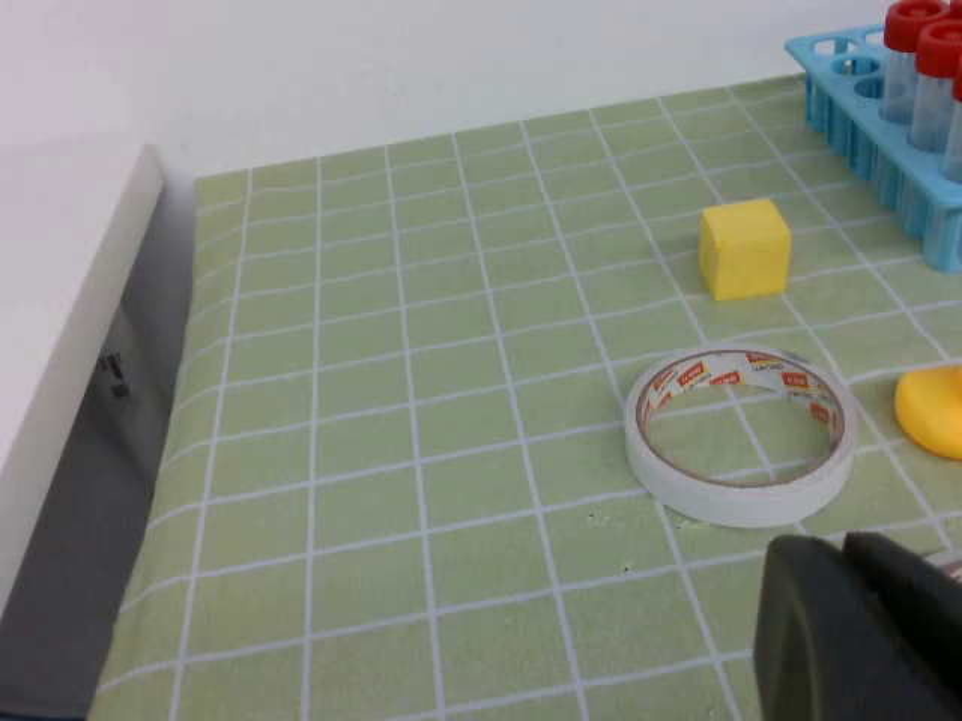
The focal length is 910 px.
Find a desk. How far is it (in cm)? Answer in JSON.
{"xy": [423, 451], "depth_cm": 43.8}
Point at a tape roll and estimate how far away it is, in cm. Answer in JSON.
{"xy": [737, 487], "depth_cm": 37.1}
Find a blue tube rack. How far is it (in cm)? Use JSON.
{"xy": [859, 134], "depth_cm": 56.0}
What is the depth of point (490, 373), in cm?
47.6
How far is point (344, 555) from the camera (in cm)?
39.6
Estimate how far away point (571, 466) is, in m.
0.418
